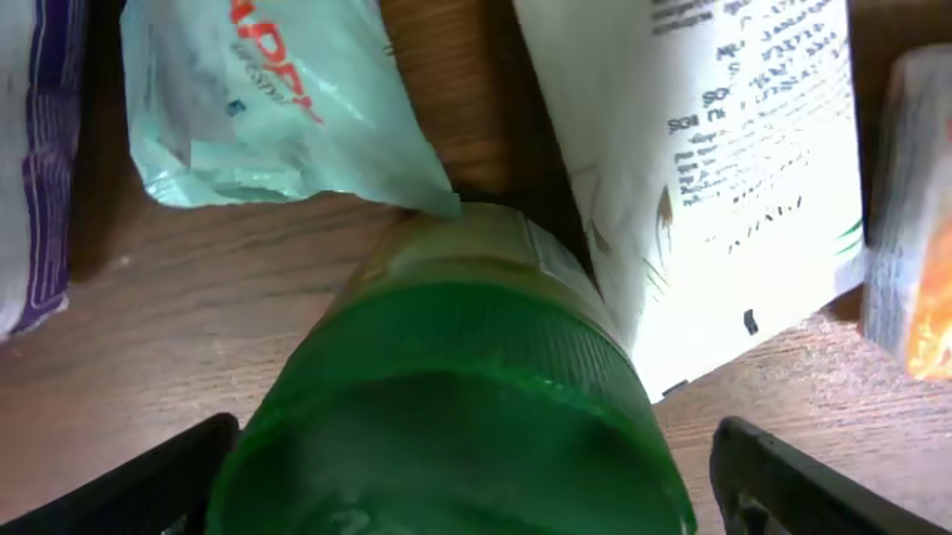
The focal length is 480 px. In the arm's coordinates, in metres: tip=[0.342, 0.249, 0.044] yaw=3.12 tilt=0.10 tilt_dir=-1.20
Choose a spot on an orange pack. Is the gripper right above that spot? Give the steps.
Orange pack: at (915, 222)
Spot straight below the gripper: (479, 325)
Error right in the image: about 0.100 m
Error up in the image: about 0.038 m
Image right, in the arm's axes = (cos(yaw), sin(yaw)) = (cos(3.12), sin(3.12)) = (-1.000, 0.022)
Image up, in the arm's axes = (-sin(yaw), cos(yaw)) = (-0.022, -1.000)
Move = error right * image right + error up * image up = 0.100 * (-1.000, 0.022) + 0.038 * (-0.022, -1.000) = (-0.101, -0.036) m
New position = tip + move = (0.342, 0.249) + (-0.101, -0.036) = (0.241, 0.213) m
Distance to move = sqrt((-0.101)^2 + (-0.036)^2) = 0.107 m
Lined up (within 0.02 m)? 0.107 >= 0.02, so no
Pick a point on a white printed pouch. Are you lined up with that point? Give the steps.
White printed pouch: at (716, 164)
Spot straight below the gripper: (479, 325)
Error right in the image: about 0.044 m
Error up in the image: about 0.053 m
Image right, in the arm's axes = (cos(yaw), sin(yaw)) = (cos(3.12), sin(3.12)) = (-1.000, 0.022)
Image up, in the arm's axes = (-sin(yaw), cos(yaw)) = (-0.022, -1.000)
Move = error right * image right + error up * image up = 0.044 * (-1.000, 0.022) + 0.053 * (-0.022, -1.000) = (-0.045, -0.052) m
New position = tip + move = (0.342, 0.249) + (-0.045, -0.052) = (0.297, 0.197) m
Distance to move = sqrt((-0.045)^2 + (-0.052)^2) = 0.069 m
Lined up (within 0.02 m)? 0.069 >= 0.02, so no
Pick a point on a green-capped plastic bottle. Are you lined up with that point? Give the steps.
Green-capped plastic bottle: at (446, 401)
Spot straight below the gripper: (479, 325)
Error right in the image: about -0.002 m
Error up in the image: about 0.030 m (as if seen from straight overhead; perspective puts the point's pixel below the landing spot)
Image right, in the arm's axes = (cos(yaw), sin(yaw)) = (cos(3.12), sin(3.12)) = (-1.000, 0.022)
Image up, in the arm's axes = (-sin(yaw), cos(yaw)) = (-0.022, -1.000)
Move = error right * image right + error up * image up = -0.002 * (-1.000, 0.022) + 0.030 * (-0.022, -1.000) = (0.001, -0.030) m
New position = tip + move = (0.342, 0.249) + (0.001, -0.030) = (0.343, 0.219) m
Distance to move = sqrt(0.001^2 + (-0.030)^2) = 0.030 m
Lined up (within 0.02 m)? 0.030 >= 0.02, so no
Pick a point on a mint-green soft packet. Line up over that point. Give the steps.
Mint-green soft packet: at (268, 104)
Spot straight below the gripper: (479, 325)
Error right in the image: about -0.036 m
Error up in the image: about 0.062 m
Image right, in the arm's axes = (cos(yaw), sin(yaw)) = (cos(3.12), sin(3.12)) = (-1.000, 0.022)
Image up, in the arm's axes = (-sin(yaw), cos(yaw)) = (-0.022, -1.000)
Move = error right * image right + error up * image up = -0.036 * (-1.000, 0.022) + 0.062 * (-0.022, -1.000) = (0.035, -0.063) m
New position = tip + move = (0.342, 0.249) + (0.035, -0.063) = (0.377, 0.186) m
Distance to move = sqrt(0.035^2 + (-0.063)^2) = 0.072 m
Lined up already (within 0.02 m)? 0.072 >= 0.02, so no
